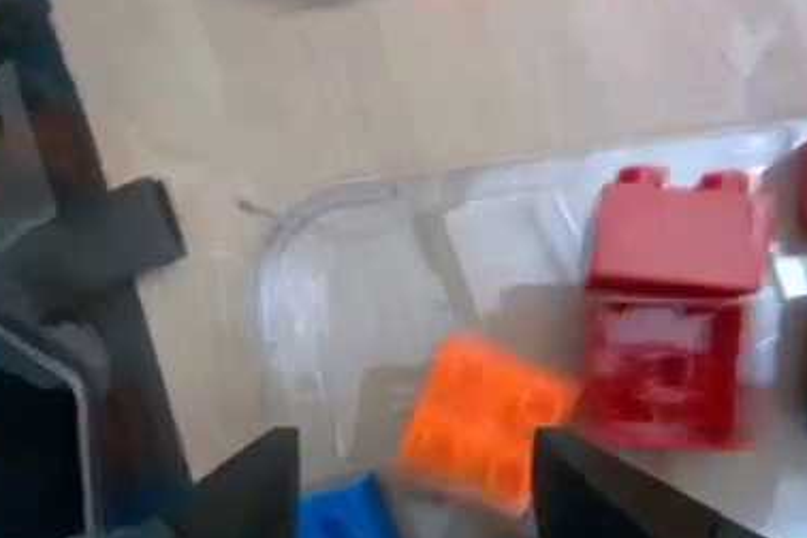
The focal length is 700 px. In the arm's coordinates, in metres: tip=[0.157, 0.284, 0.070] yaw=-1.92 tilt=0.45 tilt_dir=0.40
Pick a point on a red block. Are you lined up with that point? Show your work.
Red block: at (684, 235)
Spot straight below the gripper: (467, 405)
Gap right in the picture ≈ 0.044 m
Gap up in the picture ≈ 0.036 m
Picture right, in the arm's axes = (cos(yaw), sin(yaw)) = (cos(-1.92), sin(-1.92)) = (-0.342, -0.940)
Picture up, in the arm's axes = (-sin(yaw), cos(yaw)) = (0.940, -0.342)
Move = gap right * picture right + gap up * picture up = 0.044 * (-0.342, -0.940) + 0.036 * (0.940, -0.342) = (0.019, -0.054) m
New position = tip + move = (0.157, 0.284) + (0.019, -0.054) = (0.176, 0.230) m
Distance to move = sqrt(0.019^2 + (-0.054)^2) = 0.057 m
Lined up (within 0.02 m)? 0.057 >= 0.02, so no
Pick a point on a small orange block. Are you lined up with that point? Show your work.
Small orange block: at (496, 400)
Spot straight below the gripper: (467, 405)
Gap right in the picture ≈ 0.007 m
Gap up in the picture ≈ 0.001 m
Picture right, in the arm's axes = (cos(yaw), sin(yaw)) = (cos(-1.92), sin(-1.92)) = (-0.342, -0.940)
Picture up, in the arm's axes = (-sin(yaw), cos(yaw)) = (0.940, -0.342)
Move = gap right * picture right + gap up * picture up = 0.007 * (-0.342, -0.940) + 0.001 * (0.940, -0.342) = (-0.001, -0.007) m
New position = tip + move = (0.157, 0.284) + (-0.001, -0.007) = (0.156, 0.277) m
Distance to move = sqrt((-0.001)^2 + (-0.007)^2) = 0.007 m
Lined up (within 0.02 m)? 0.007 < 0.02, so yes
